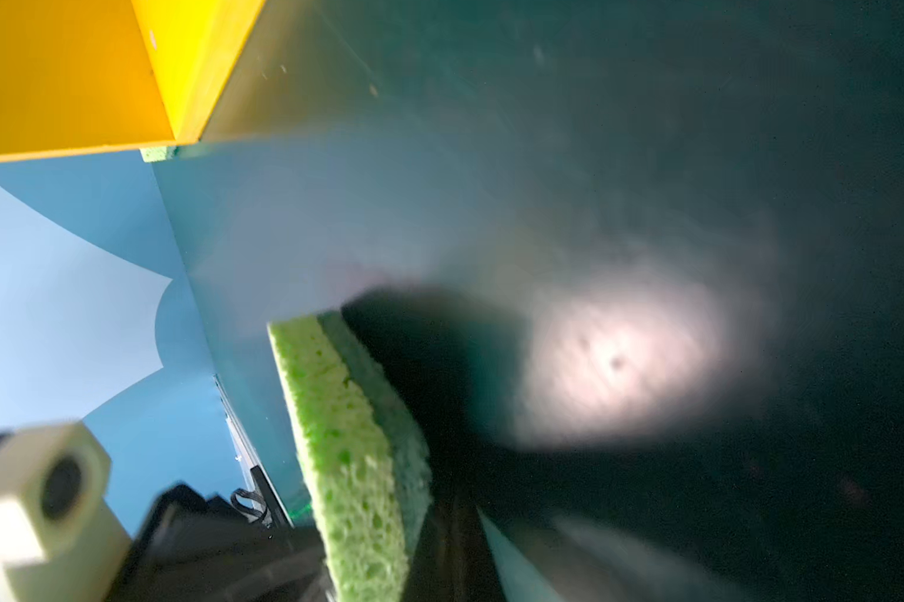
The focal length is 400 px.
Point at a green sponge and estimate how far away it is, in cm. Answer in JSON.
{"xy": [359, 439], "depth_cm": 8.9}
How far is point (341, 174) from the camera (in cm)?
11.0
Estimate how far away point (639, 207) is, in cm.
5.1
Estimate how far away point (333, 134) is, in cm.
10.7
